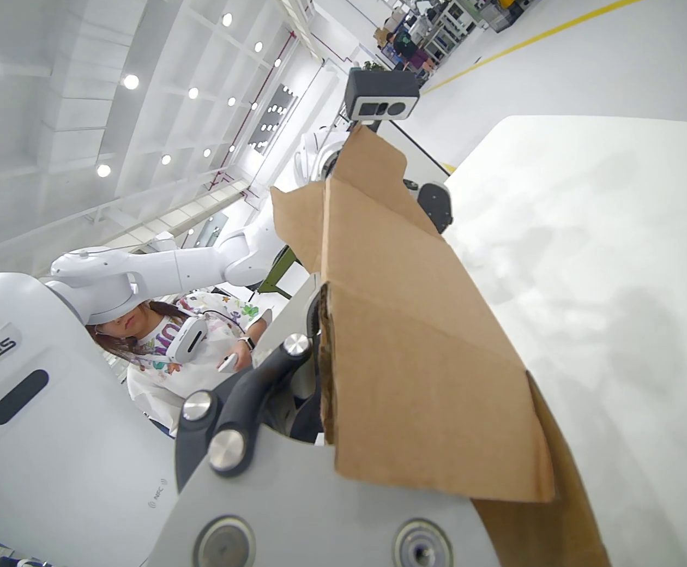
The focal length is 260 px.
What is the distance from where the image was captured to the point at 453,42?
2.495m

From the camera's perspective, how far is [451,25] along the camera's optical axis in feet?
7.748

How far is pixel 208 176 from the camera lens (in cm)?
576.9

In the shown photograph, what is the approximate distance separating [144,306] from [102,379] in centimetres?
52.5

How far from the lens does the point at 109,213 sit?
14.012 ft

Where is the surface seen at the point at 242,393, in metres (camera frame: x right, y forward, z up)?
(-0.027, 0.072, -0.030)

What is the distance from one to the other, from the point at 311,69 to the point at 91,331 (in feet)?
19.356

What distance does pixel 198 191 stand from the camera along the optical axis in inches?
226.58

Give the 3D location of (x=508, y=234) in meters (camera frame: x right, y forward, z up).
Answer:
(0.220, 0.339, 0.067)

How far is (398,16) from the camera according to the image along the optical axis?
266.9 centimetres

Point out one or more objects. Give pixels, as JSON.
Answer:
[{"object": "carton", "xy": [410, 333]}]

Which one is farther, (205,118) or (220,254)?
(205,118)

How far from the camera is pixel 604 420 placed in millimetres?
173

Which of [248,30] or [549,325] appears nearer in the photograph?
[549,325]

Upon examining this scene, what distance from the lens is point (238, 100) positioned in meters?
5.097

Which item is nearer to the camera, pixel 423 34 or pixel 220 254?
pixel 220 254

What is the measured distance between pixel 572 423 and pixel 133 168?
5.924m

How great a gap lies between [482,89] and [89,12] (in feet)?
14.265
